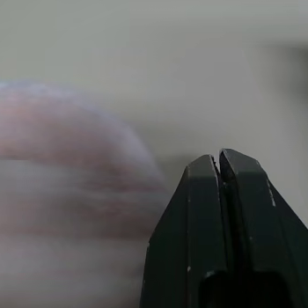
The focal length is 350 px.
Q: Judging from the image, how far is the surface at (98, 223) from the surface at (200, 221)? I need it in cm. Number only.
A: 3.6
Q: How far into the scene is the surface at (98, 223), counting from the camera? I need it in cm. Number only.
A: 9.3
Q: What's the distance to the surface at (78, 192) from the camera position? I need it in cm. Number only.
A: 9.8
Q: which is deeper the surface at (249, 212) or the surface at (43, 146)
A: surface at (43, 146)
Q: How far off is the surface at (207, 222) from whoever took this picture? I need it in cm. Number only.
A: 6.5
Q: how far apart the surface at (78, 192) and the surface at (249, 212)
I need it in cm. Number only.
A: 5.1
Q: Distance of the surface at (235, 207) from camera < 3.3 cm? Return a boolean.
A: false
